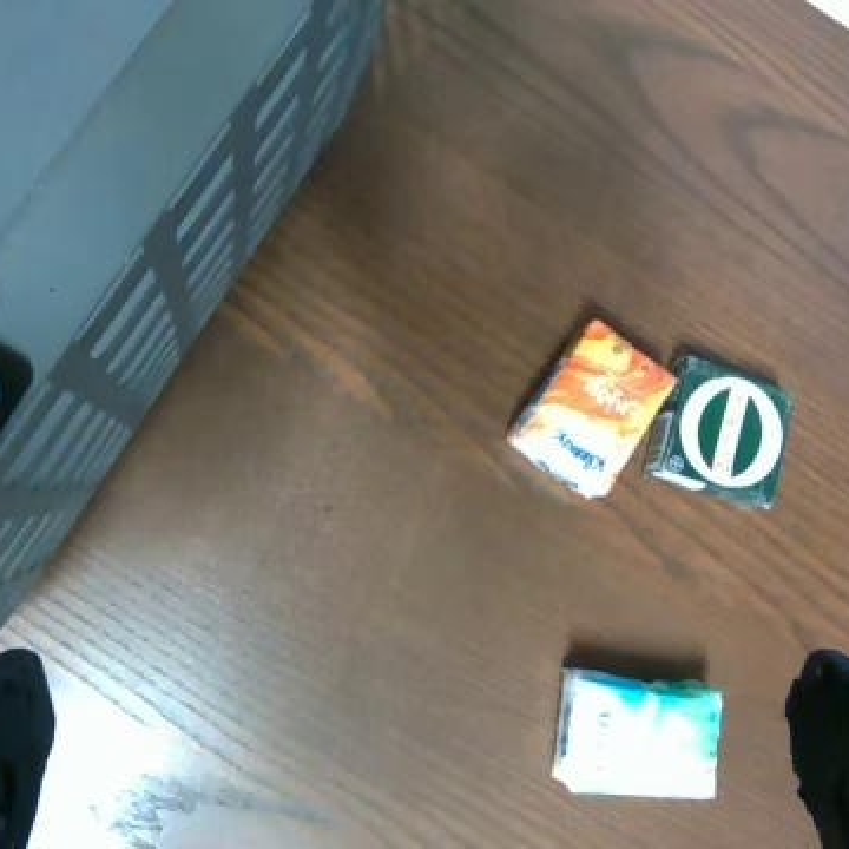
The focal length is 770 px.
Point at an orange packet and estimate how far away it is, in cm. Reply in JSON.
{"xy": [583, 423], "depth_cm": 36.9}
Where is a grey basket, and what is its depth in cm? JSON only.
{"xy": [107, 215], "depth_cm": 17.5}
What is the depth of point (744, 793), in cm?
39.1
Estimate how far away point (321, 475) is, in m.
0.377
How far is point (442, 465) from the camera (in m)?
0.387
